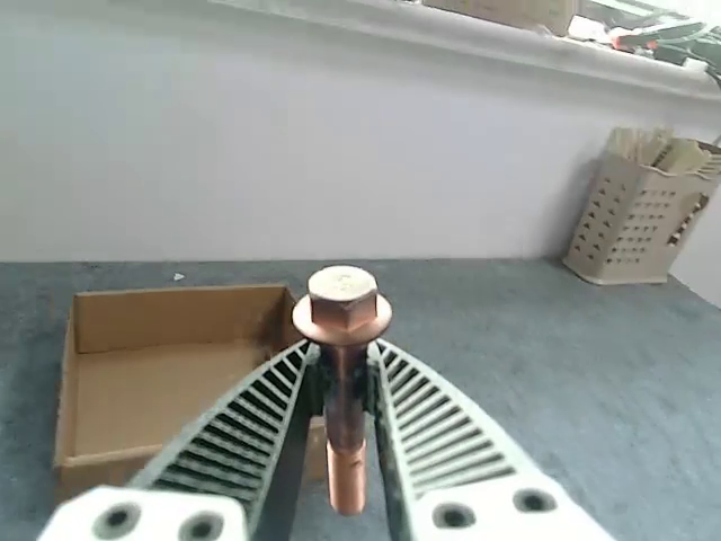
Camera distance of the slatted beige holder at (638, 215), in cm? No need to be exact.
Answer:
61 centimeters
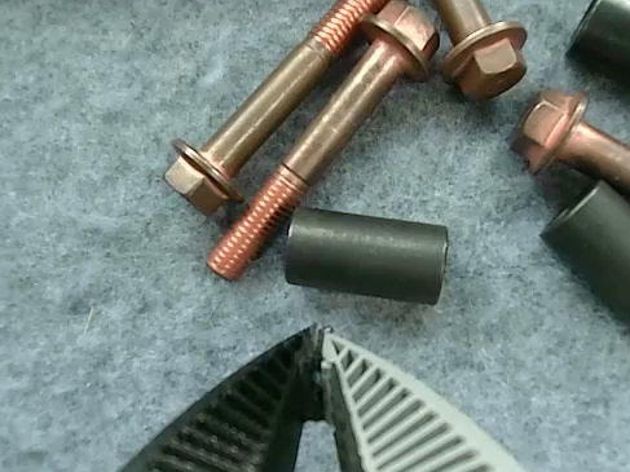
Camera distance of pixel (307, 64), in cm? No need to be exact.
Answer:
14 centimeters
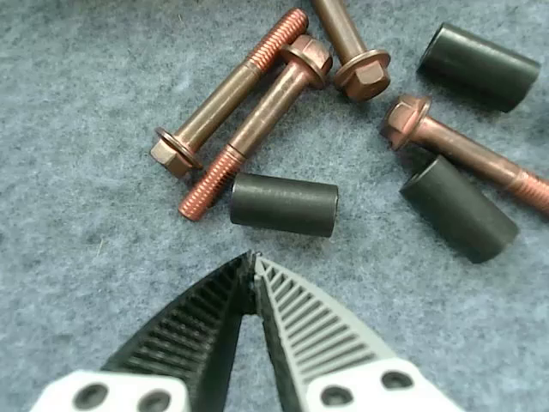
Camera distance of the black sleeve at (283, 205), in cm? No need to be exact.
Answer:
12 centimeters
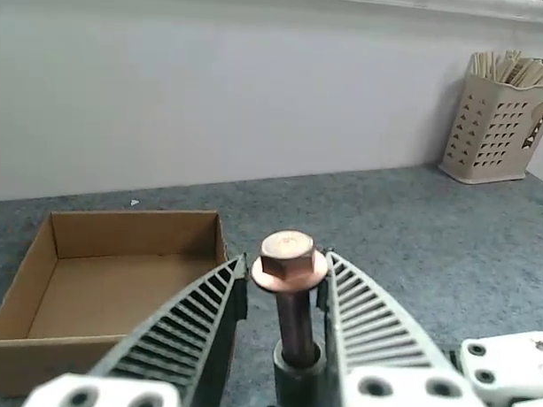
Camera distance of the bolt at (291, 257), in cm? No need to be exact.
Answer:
11 centimeters
